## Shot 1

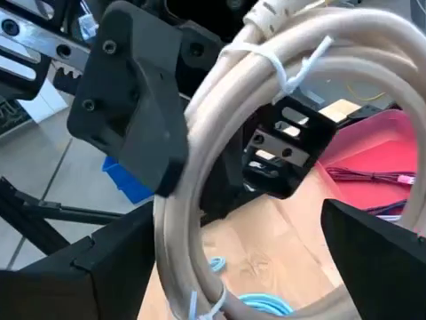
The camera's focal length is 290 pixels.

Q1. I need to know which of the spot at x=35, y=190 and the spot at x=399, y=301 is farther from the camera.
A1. the spot at x=35, y=190

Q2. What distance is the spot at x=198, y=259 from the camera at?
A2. 90 mm

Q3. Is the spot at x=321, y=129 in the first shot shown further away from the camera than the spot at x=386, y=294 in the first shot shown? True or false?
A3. true

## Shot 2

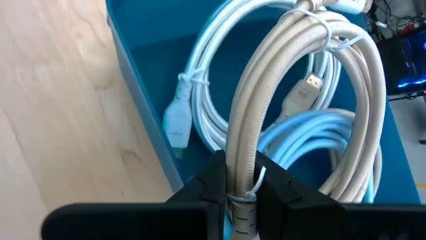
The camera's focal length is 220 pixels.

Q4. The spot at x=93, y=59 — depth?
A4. 150 mm

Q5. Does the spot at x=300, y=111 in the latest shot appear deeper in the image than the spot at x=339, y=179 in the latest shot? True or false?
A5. true

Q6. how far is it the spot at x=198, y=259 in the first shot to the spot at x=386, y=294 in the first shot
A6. 52 mm

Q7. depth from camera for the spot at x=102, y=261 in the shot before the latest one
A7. 63 mm

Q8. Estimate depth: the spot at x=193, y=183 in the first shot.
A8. 80 mm

